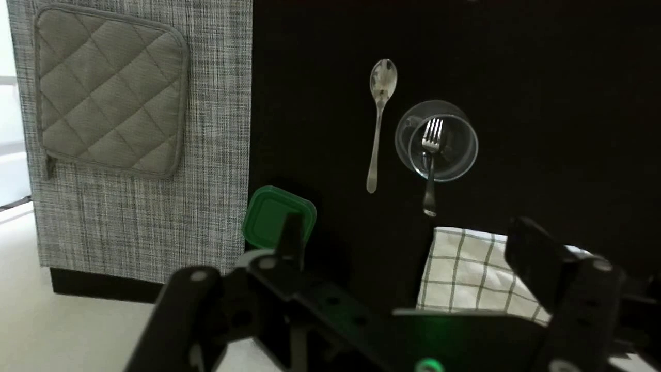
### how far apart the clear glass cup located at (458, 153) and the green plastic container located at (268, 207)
25 cm

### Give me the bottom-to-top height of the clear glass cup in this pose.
5 cm

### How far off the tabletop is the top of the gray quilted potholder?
2 cm

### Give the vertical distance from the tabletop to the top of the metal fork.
4 cm

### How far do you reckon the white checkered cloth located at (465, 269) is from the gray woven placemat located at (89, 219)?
56 cm

